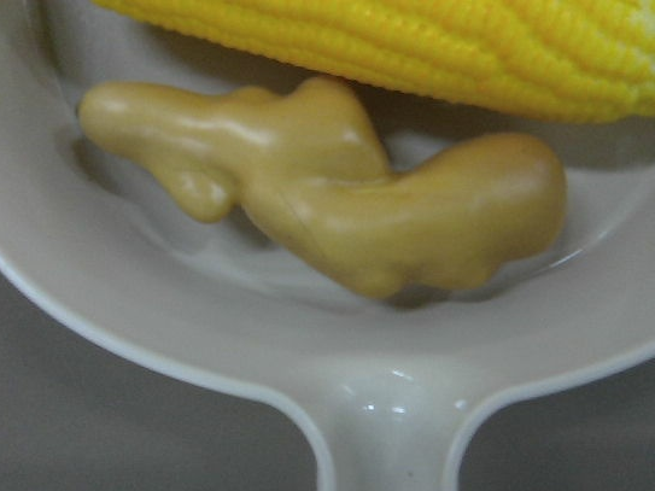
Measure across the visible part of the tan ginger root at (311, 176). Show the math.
Real span ≈ 13.6 cm
Opposite edges: (80, 109), (549, 245)
Apparent span = √((549 − 80)² + (245 − 109)²) = 488 px
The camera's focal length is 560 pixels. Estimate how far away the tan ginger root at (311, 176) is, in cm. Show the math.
Distance = focal length × real span ÷ apparent span = 560 × 13.6 ÷ 488 = 15.6 cm
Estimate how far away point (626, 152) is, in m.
0.174
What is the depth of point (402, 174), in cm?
15.2
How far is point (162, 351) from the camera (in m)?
0.141
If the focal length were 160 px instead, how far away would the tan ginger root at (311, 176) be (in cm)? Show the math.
Distance = focal length × real span ÷ apparent span = 160 × 13.6 ÷ 488 = 4.5 cm
